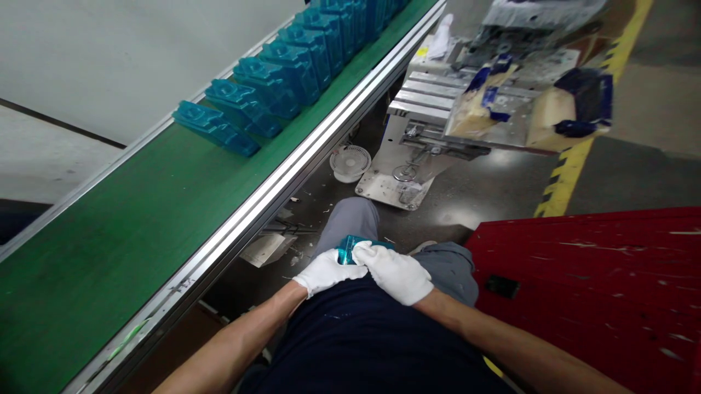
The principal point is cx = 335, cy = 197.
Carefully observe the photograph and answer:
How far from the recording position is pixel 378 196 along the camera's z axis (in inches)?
40.81

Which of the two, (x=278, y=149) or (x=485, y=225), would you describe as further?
(x=485, y=225)

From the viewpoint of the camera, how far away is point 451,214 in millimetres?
1110

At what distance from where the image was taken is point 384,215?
3.652ft

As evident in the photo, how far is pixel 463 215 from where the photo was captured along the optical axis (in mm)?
1108

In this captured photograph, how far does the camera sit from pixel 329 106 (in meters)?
0.412

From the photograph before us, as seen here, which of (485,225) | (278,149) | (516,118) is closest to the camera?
(516,118)

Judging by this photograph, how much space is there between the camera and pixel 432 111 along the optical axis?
292mm

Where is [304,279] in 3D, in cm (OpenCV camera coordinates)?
(-5.5, 19.1, 30.0)

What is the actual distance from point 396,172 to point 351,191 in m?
0.558

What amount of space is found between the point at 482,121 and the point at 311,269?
0.397 meters

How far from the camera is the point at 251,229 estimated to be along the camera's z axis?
36.1cm

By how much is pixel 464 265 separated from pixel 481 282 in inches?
11.14

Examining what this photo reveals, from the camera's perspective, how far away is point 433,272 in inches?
16.94

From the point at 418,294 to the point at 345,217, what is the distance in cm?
26.5

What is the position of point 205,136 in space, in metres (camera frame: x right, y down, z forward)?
(-0.310, -0.196, 0.405)

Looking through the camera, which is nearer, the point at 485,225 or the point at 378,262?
the point at 378,262

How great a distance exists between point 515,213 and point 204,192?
5.397ft

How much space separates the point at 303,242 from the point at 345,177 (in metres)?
0.651

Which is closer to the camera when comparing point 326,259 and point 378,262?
point 378,262

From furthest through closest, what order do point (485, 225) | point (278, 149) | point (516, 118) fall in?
point (485, 225)
point (278, 149)
point (516, 118)

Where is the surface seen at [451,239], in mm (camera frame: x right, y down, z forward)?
(746, 349, 1091)

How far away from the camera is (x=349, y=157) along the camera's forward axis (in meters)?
1.040
